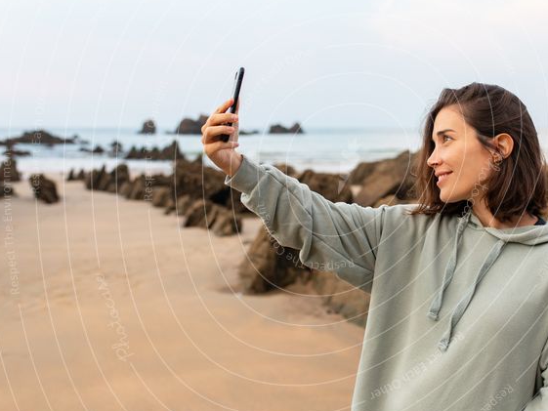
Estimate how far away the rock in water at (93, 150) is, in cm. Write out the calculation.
Edge pixels: (78, 149), (104, 150)
Real size ~ 34.4 cm
Size in pixels = sqrt((104 - 78)**2 + (150 - 149)**2) = 26 px
Focal length ~ 680 px
Depth = focal length * real size / size in pixels = 680 * 34.4 / 26 = 899.7 cm
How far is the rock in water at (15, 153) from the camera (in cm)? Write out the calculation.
Edge pixels: (2, 152), (30, 152)
Real size ~ 34.1 cm
Size in pixels = 30 - 2 = 28 px
Depth = focal length * real size / size in pixels = 680 * 34.1 / 28 = 828.1 cm
